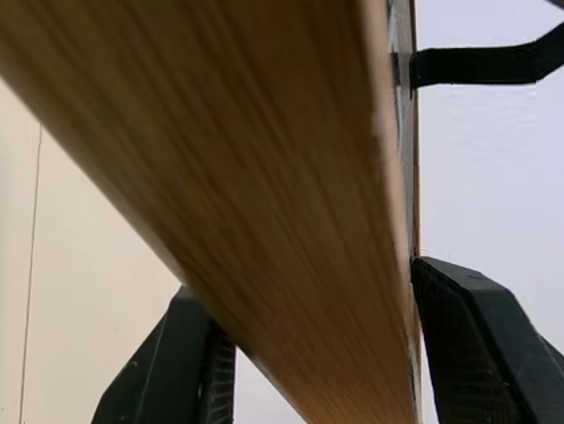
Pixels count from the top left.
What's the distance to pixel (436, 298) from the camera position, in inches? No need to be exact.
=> The depth is 3 inches.
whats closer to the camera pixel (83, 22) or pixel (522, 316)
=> Pixel (83, 22) is in front.
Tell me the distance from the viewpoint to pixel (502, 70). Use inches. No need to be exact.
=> That's 6 inches.
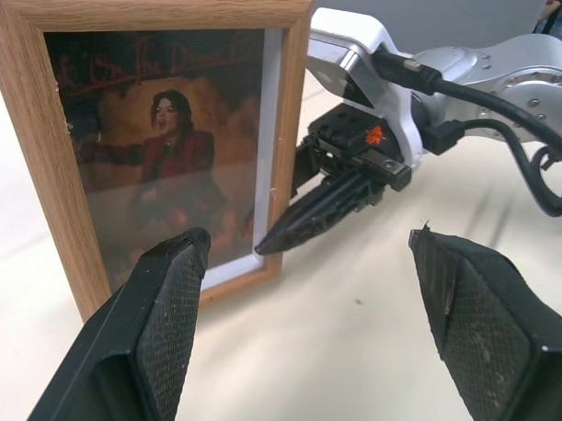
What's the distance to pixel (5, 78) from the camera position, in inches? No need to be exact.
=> The depth is 4 inches.
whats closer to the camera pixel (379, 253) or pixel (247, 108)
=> Pixel (247, 108) is in front.
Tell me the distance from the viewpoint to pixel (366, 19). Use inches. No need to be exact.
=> That's 7 inches.
